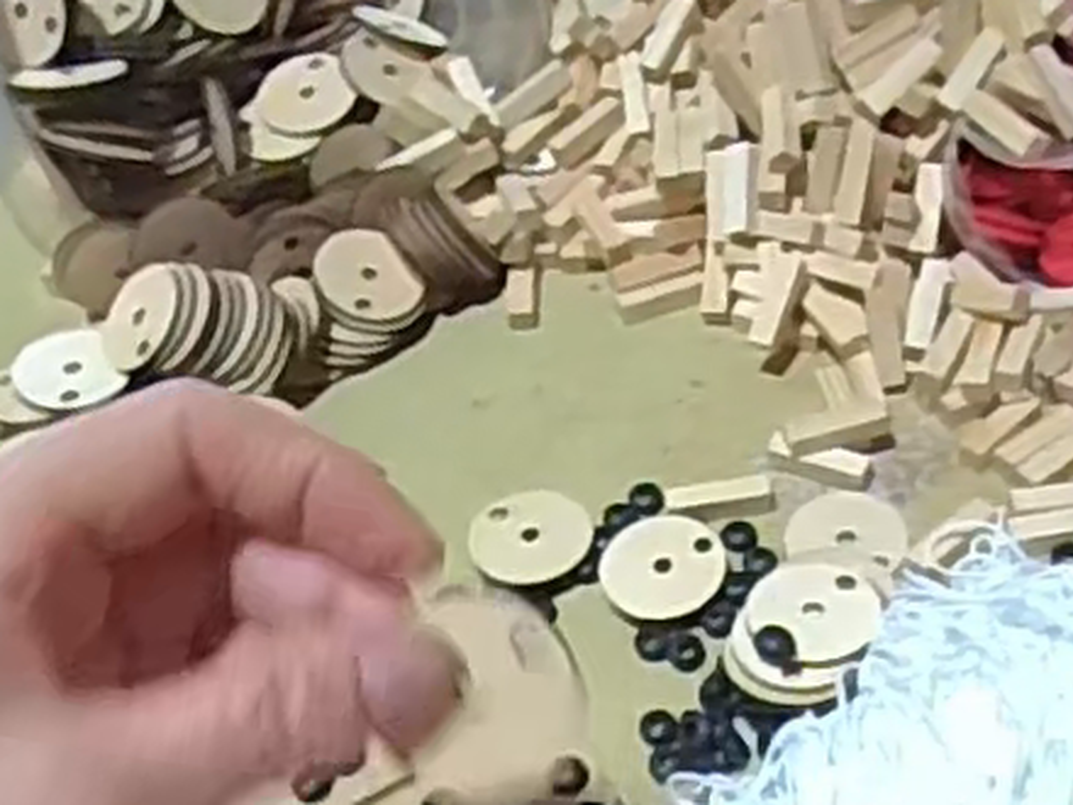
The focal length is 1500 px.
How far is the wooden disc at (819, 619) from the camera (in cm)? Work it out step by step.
Edges: (738, 613), (881, 613)
Physical size: about 3.7 cm
Size in the image = 881 - 738 = 143 px
Distance = focal length * physical size / size in the image = 1500 * 3.7 / 143 = 38.8 cm
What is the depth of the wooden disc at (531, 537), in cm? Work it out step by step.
Edges: (467, 537), (594, 537)
Physical size: about 3.6 cm
Size in the image = 594 - 467 = 127 px
Distance = focal length * physical size / size in the image = 1500 * 3.6 / 127 = 42.5 cm
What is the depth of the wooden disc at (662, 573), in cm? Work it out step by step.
Edges: (598, 567), (727, 567)
Physical size: about 3.6 cm
Size in the image = 727 - 598 = 129 px
Distance = focal length * physical size / size in the image = 1500 * 3.6 / 129 = 41.9 cm
